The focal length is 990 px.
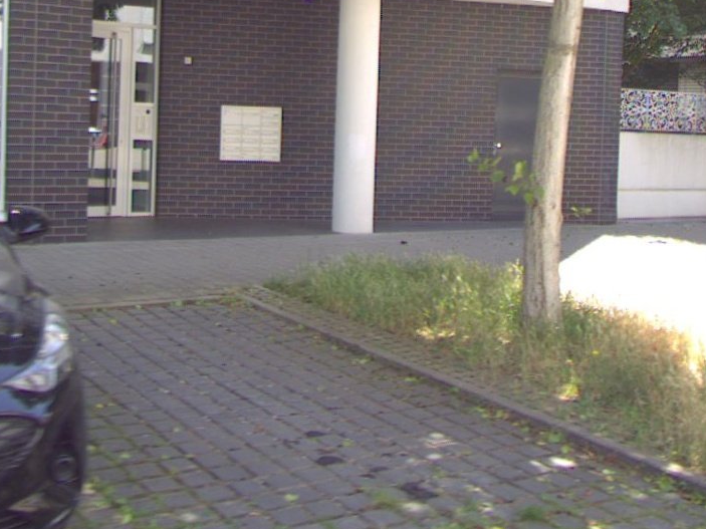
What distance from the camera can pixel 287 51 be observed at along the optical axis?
13.2 meters

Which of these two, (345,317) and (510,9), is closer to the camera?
(345,317)

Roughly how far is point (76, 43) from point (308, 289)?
404cm

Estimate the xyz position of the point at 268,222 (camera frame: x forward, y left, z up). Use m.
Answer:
(12.27, 1.06, 0.51)

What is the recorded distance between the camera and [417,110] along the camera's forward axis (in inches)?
545

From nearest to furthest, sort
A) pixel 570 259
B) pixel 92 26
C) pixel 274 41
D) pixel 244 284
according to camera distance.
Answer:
pixel 244 284
pixel 570 259
pixel 92 26
pixel 274 41

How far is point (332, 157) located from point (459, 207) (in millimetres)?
2646

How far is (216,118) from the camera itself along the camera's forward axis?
13016mm

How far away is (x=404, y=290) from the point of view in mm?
7510

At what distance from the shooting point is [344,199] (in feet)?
40.4

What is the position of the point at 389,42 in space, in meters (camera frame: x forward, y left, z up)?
(13.53, -0.49, 2.94)

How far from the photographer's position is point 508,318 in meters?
6.59

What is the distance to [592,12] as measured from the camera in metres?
14.3

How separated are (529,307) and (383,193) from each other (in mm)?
7334

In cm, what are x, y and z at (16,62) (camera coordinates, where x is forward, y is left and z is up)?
(957, 339, 194)

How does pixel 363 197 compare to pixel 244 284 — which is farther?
pixel 363 197

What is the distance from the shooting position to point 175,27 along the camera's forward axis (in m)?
12.7

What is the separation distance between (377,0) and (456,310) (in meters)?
7.52

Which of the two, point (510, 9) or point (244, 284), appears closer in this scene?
point (244, 284)

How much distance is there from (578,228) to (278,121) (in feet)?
13.7

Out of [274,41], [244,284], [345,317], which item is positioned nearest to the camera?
[345,317]

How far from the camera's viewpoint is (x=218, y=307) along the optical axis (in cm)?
737

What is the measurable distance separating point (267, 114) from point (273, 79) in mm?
461
